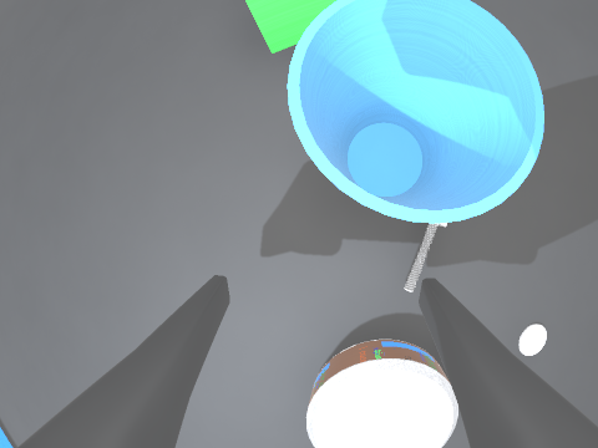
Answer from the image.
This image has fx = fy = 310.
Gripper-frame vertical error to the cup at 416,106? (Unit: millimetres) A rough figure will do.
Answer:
83 millimetres up.
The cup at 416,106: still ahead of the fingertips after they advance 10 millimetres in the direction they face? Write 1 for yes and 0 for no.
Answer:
1
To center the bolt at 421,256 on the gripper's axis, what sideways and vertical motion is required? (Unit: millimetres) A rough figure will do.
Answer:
52 millimetres to the right, 5 millimetres up.
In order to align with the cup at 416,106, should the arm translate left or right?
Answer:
Right.
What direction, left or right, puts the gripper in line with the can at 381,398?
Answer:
Right.
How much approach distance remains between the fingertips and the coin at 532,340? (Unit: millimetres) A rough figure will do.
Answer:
6 millimetres.
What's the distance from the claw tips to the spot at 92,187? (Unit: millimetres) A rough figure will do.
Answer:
193 millimetres.
